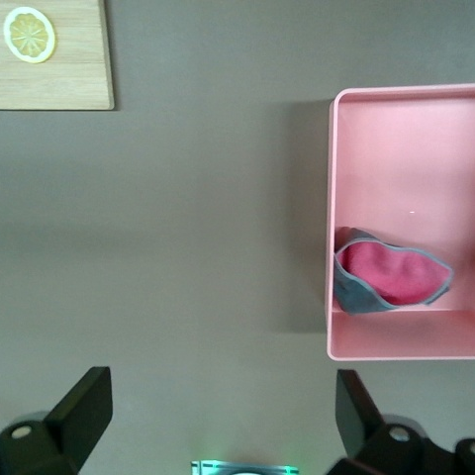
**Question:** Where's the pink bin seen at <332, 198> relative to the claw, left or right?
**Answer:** Right for the pink bin seen at <332, 198>.

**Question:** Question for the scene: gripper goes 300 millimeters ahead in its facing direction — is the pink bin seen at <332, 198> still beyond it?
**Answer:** No.

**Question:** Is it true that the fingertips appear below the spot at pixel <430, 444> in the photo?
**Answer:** No.

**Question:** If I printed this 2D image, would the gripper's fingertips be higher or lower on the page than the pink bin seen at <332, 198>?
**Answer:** The gripper's fingertips are lower in the 2D image.

